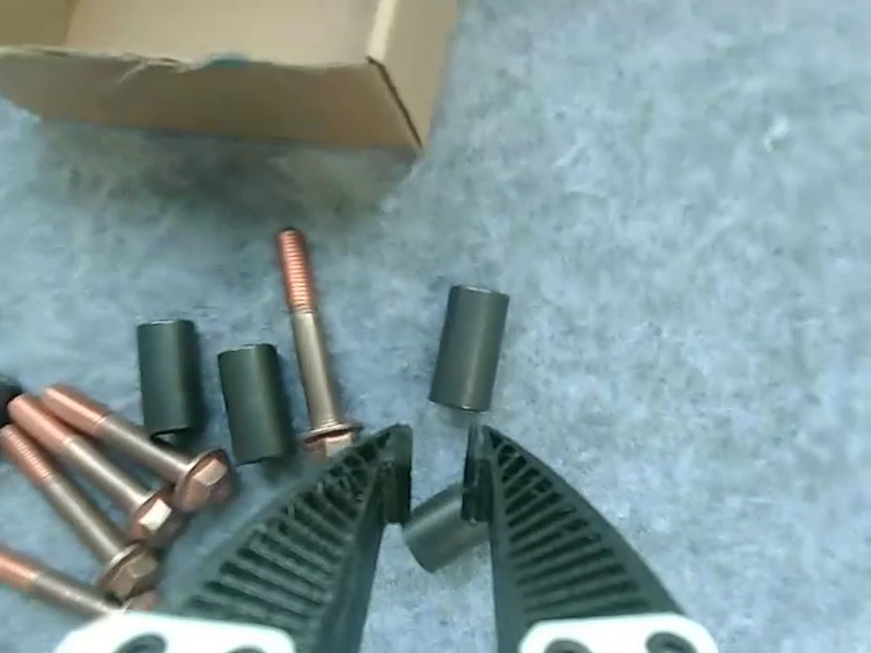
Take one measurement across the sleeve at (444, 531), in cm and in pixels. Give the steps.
Actual span ≈ 1.6 cm
Endpoints: (426, 501), (459, 555)
Span in the image = √((459 − 426)² + (555 − 501)²) = 63 px
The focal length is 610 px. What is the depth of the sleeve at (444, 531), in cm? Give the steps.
Distance from the camera = focal length × actual span / span in the image = 610 × 1.6 / 63 = 15.5 cm
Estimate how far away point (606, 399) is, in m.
0.176
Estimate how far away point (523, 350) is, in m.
0.182
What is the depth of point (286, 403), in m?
0.185
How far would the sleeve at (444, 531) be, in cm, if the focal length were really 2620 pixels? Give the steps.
Distance from the camera = focal length × actual span / span in the image = 2620 × 1.6 / 63 = 66.5 cm
